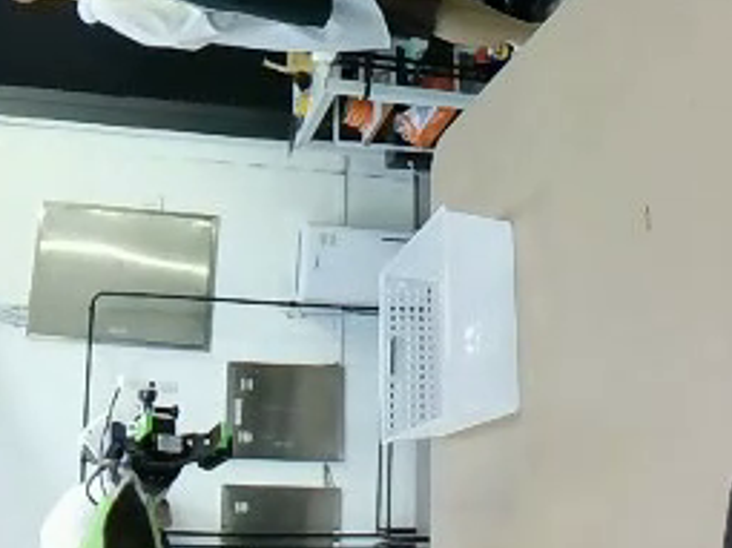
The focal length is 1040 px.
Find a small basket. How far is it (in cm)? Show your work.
Location: (443, 288)
Endpoints: (442, 210), (451, 431)
Span in pixels = sqrt((451 - 442)**2 + (431 - 210)**2) = 221 px
Actual span ~ 23.8 cm
Distance = focal length * actual span / span in pixels = 1040 * 23.8 / 221 = 112.0 cm
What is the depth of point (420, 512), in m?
4.263
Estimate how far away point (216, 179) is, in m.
4.444
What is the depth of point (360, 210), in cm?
456.3
